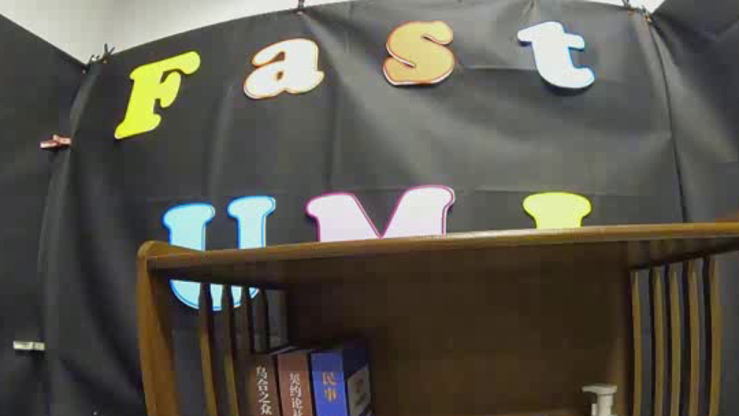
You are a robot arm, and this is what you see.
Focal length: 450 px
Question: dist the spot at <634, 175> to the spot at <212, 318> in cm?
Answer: 99.0 centimeters.

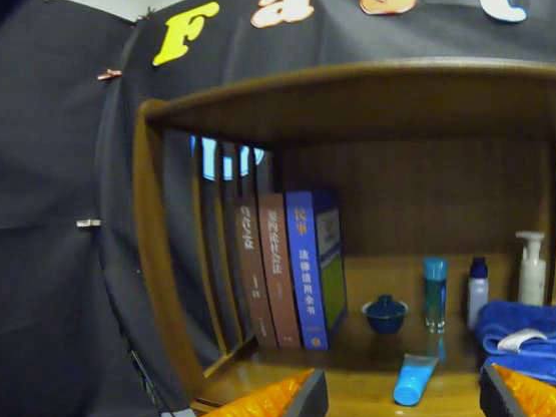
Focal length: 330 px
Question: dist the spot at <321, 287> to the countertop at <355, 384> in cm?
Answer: 16.8 centimeters.

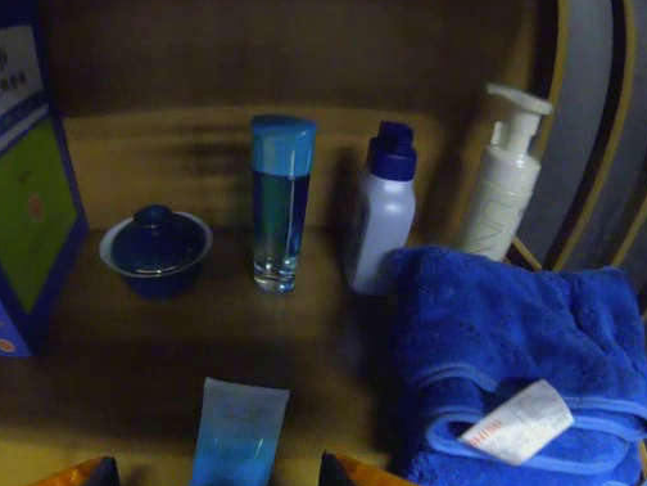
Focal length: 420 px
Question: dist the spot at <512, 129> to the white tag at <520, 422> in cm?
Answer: 19.2 centimeters.

